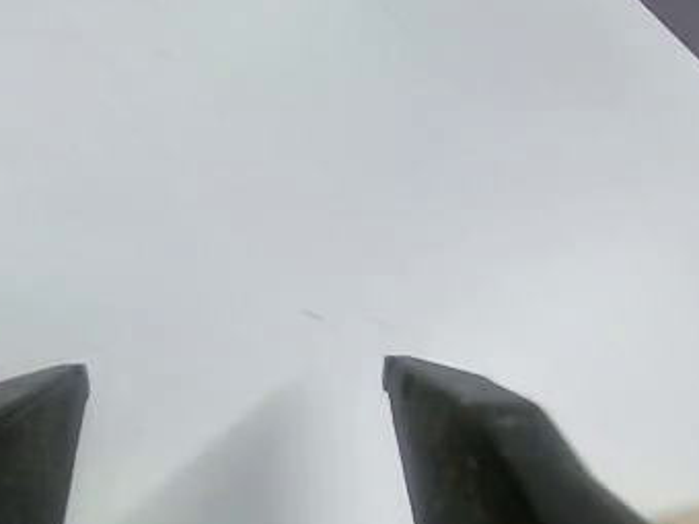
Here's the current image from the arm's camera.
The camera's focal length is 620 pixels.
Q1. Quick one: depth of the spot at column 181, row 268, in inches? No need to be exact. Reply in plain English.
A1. Along the camera's viewing axis, the spot at column 181, row 268 is 5 inches out.

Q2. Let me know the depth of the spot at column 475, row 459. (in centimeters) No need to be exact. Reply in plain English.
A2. Seen from the camera, the spot at column 475, row 459 lies at a depth of 7 centimeters.

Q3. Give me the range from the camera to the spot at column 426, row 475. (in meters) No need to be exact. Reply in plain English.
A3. From the lens, the spot at column 426, row 475 is about 0.09 meters away.

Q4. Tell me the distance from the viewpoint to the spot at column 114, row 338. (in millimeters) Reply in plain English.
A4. The spot at column 114, row 338 lies at roughly 114 millimeters from the camera.

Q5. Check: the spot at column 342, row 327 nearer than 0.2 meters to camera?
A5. yep

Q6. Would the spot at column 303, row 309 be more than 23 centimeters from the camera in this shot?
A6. nope

